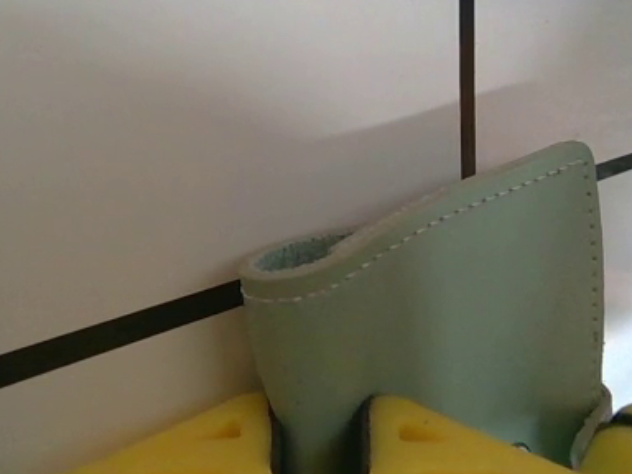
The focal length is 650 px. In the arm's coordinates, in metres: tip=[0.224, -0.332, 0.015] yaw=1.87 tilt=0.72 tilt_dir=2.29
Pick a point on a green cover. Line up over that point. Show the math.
Green cover: pixel (456, 305)
Spot straight below the gripper: (322, 430)
Gap right in the picture ≈ 0.019 m
Gap up in the picture ≈ 0.017 m
Picture right, in the arm's axes = (cos(yaw), sin(yaw)) = (cos(1.87), sin(1.87)) = (-0.295, 0.956)
Picture up, in the arm's axes = (-sin(yaw), cos(yaw)) = (-0.956, -0.295)
Move = gap right × picture right + gap up × picture up = 0.019 × (-0.295, 0.956) + 0.017 × (-0.956, -0.295) = (-0.022, 0.013) m
Target = tip + move = (0.224, -0.332) + (-0.022, 0.013) = (0.202, -0.319) m
Distance to move = √((-0.022)² + 0.013²) = 0.026 m
Lined up before the move (within 0.02 m)? 0.026 ≥ 0.02, so no
